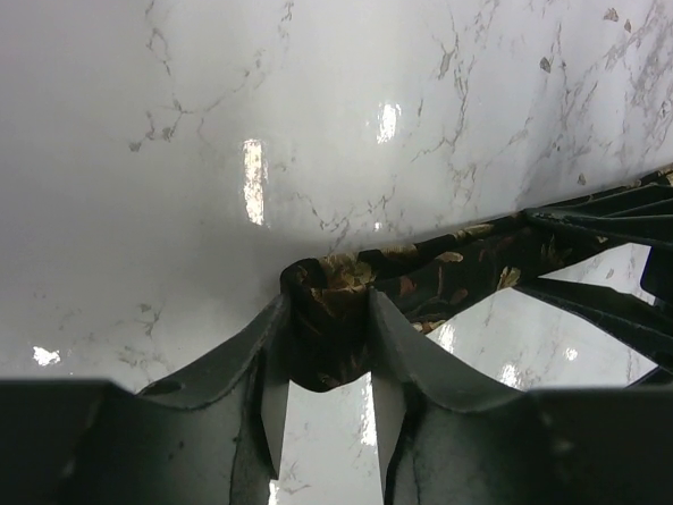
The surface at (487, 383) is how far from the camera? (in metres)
0.078m.
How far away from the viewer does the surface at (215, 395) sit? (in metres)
0.068m.
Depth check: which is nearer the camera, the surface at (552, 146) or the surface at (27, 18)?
The surface at (27, 18).
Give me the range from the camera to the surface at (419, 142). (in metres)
0.191m.
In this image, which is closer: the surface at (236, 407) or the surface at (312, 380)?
The surface at (236, 407).
